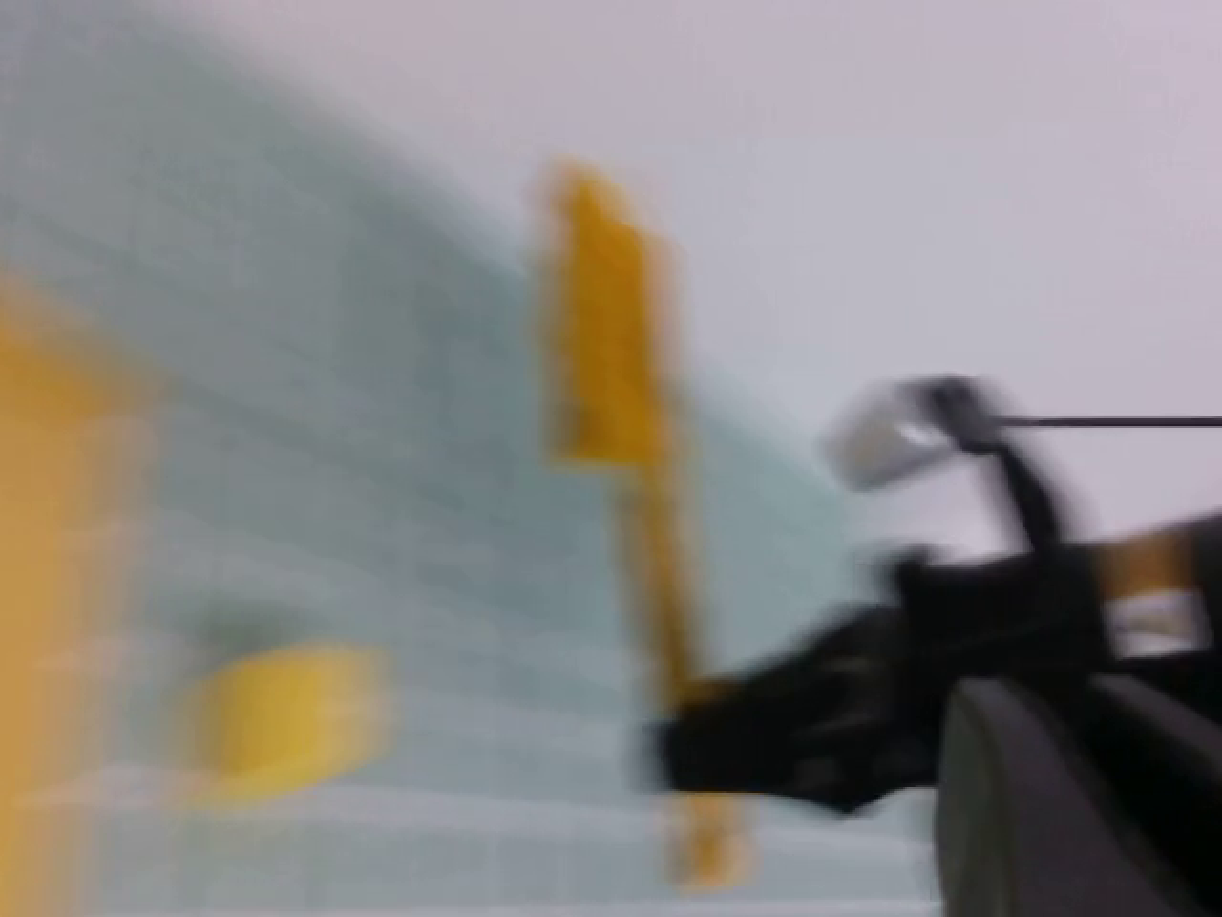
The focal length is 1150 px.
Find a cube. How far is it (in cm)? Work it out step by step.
Pixel: (287, 719)
Opposite edges: (273, 650), (298, 790)
Apparent size = √((298 - 273)² + (790 - 650)²) = 142 px
Actual size ≈ 5.6 cm
Distance = focal length × actual size / apparent size = 1150 × 5.6 / 142 = 45.4 cm
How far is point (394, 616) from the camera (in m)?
0.543
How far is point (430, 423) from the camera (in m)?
0.644
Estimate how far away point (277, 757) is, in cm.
44.2
